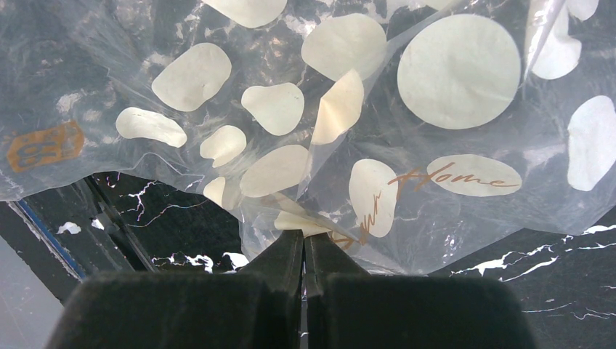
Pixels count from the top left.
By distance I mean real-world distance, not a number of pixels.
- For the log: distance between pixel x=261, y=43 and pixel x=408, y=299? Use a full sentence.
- A straight line from pixel x=261, y=43 to pixel x=408, y=299 would be 15 centimetres long.
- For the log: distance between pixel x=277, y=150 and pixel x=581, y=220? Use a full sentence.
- A straight line from pixel x=277, y=150 to pixel x=581, y=220 would be 16 centimetres long.
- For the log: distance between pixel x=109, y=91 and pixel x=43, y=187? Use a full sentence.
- A straight line from pixel x=109, y=91 to pixel x=43, y=187 would be 11 centimetres long.
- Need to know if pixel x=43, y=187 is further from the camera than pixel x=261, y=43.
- Yes.
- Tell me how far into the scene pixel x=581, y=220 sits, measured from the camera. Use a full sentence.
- From where the picture was taken, pixel x=581, y=220 is about 16 centimetres away.
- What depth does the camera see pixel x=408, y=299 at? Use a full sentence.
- From the look of it, pixel x=408, y=299 is 3 centimetres from the camera.
